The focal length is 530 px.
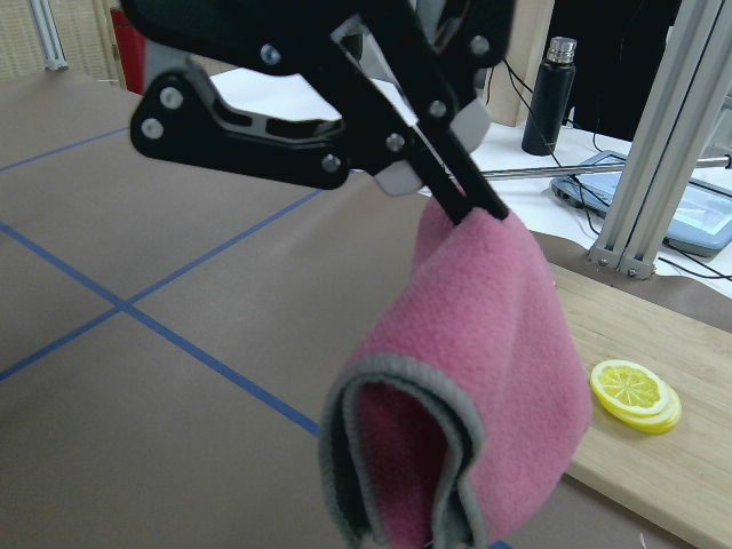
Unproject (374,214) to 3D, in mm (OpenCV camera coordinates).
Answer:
(10, -78, 706)

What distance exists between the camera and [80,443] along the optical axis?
411 mm

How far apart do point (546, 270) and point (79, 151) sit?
85.6cm

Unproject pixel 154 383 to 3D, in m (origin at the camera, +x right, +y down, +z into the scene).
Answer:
(-0.185, 0.097, 0.461)

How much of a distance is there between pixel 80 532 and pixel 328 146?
342 mm

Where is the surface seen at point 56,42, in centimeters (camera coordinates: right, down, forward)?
(-65.6, -48.6, 111.2)

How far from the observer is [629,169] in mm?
554

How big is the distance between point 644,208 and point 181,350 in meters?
0.50

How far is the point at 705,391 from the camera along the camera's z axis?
0.46 metres

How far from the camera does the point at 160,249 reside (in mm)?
623

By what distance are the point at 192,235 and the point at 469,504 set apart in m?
0.58

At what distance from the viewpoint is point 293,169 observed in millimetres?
164

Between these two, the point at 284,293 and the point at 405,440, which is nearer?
the point at 405,440

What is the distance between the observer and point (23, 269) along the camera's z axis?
58.3 centimetres

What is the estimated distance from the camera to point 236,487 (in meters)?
0.39

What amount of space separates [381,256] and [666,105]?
1.077 feet

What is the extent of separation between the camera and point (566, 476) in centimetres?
40.2

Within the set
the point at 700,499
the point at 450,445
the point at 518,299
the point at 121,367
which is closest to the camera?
the point at 450,445

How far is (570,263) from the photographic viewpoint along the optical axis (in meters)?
0.62

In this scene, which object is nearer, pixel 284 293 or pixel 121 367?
pixel 121 367

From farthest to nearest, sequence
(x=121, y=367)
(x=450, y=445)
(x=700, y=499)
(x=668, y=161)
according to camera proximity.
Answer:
(x=668, y=161), (x=121, y=367), (x=700, y=499), (x=450, y=445)

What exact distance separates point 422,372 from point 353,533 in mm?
59

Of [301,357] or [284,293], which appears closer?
[301,357]
